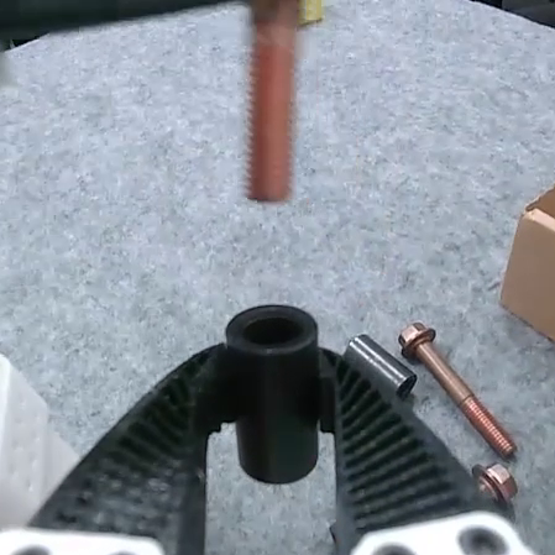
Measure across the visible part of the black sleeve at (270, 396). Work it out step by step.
Physical span ≈ 4.2 cm
Edge pixels: (267, 306), (273, 483)
Apparent span = √((273 − 267)² + (483 − 306)²) = 177 px
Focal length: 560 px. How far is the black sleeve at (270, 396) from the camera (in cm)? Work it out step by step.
Distance from the camera = focal length × physical span / apparent span = 560 × 4.2 / 177 = 13.3 cm
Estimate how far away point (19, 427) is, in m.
0.17
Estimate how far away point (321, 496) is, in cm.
24.0
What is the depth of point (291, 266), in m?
0.33
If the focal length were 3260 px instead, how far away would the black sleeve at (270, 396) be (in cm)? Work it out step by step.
Distance from the camera = focal length × physical span / apparent span = 3260 × 4.2 / 177 = 77.4 cm
